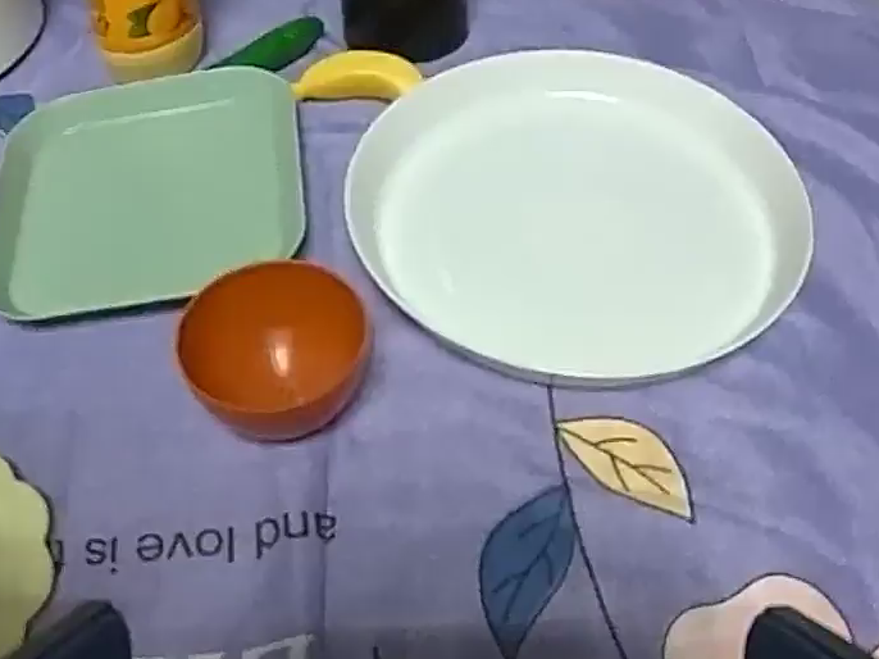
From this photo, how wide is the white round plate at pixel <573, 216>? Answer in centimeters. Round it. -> 19 centimeters
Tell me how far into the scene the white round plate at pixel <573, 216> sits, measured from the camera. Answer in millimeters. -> 387 millimeters
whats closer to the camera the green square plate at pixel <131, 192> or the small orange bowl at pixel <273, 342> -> The small orange bowl
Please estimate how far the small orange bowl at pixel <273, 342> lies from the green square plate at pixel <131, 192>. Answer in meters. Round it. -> 0.12 meters
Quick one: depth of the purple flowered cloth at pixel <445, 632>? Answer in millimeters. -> 282 millimeters
